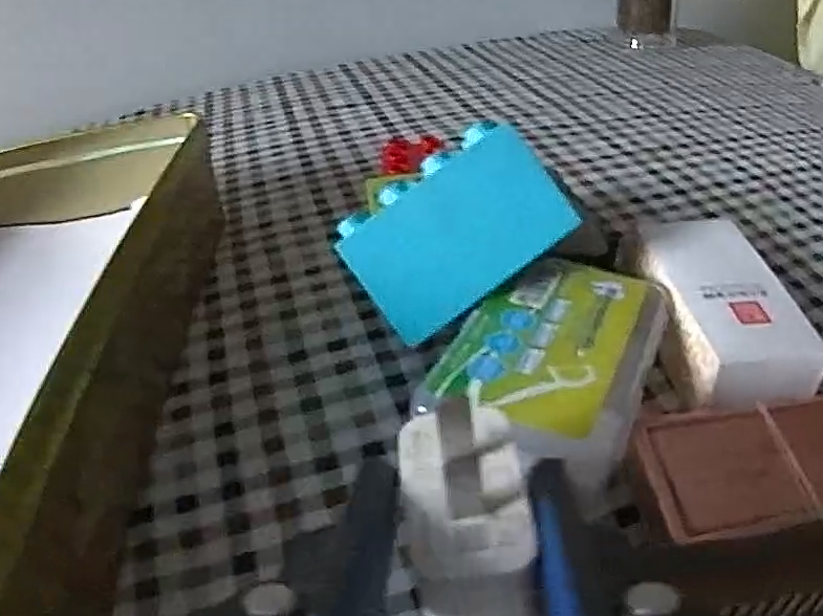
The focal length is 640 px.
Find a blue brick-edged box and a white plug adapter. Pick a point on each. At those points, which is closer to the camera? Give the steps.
Blue brick-edged box: at (457, 240), depth: about 18.3 cm
White plug adapter: at (473, 544), depth: about 10.5 cm
Depths: 10.5 < 18.3
Closer to the camera: white plug adapter
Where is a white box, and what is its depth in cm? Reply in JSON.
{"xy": [735, 308], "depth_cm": 18.0}
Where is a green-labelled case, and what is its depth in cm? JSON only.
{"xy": [551, 355], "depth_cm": 16.6}
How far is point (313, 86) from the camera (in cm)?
44.8
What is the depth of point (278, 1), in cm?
45.5
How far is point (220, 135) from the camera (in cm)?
37.8
